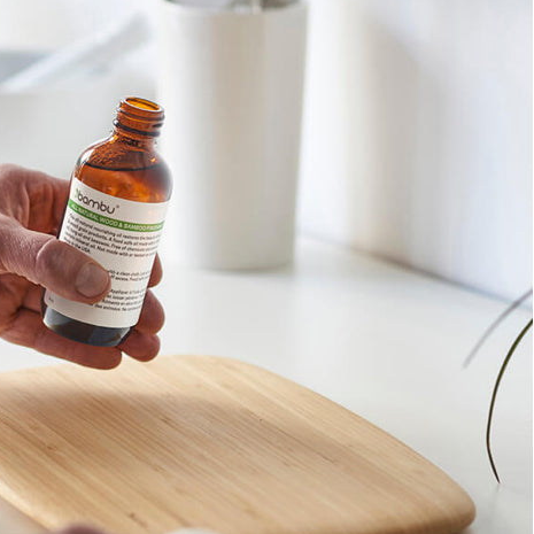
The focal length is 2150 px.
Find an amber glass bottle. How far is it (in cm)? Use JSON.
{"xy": [114, 223], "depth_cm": 98.7}
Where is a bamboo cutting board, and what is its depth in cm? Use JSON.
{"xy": [195, 456], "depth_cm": 99.4}
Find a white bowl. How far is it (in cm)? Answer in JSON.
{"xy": [1, 115], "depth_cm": 138.6}
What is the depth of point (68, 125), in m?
1.42
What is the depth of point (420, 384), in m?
1.12
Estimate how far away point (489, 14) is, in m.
1.22
